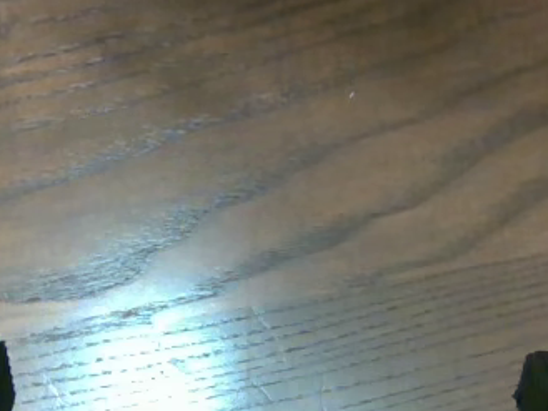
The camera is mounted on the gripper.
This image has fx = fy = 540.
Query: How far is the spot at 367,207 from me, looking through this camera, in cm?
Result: 17.1 cm
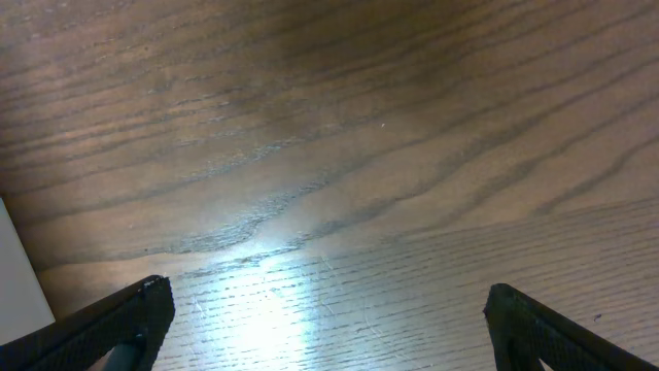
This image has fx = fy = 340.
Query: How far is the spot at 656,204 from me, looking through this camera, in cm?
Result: 16.8 cm
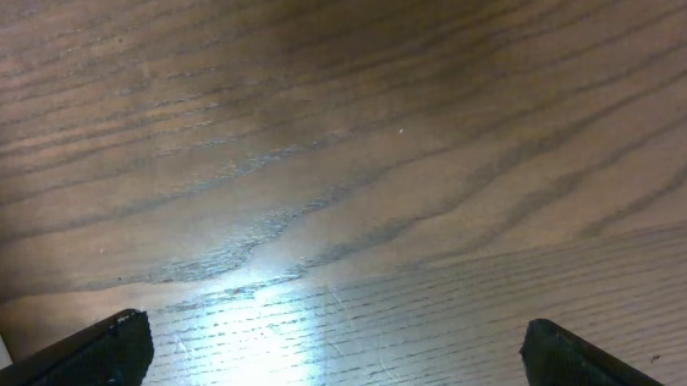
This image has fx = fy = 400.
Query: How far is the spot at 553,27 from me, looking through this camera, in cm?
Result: 15.8 cm
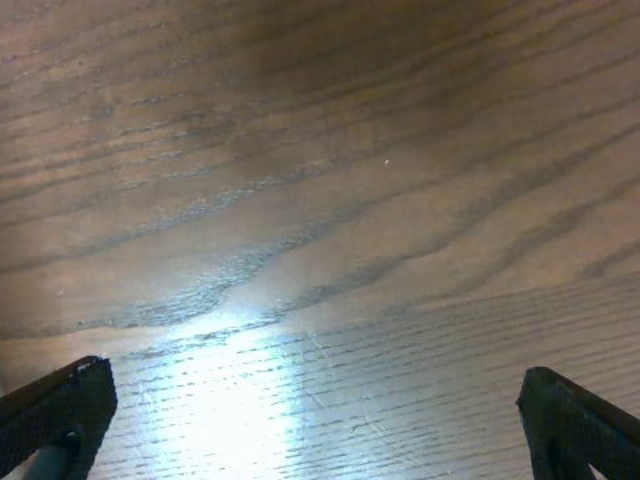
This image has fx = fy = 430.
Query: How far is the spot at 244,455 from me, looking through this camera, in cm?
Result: 18.9 cm
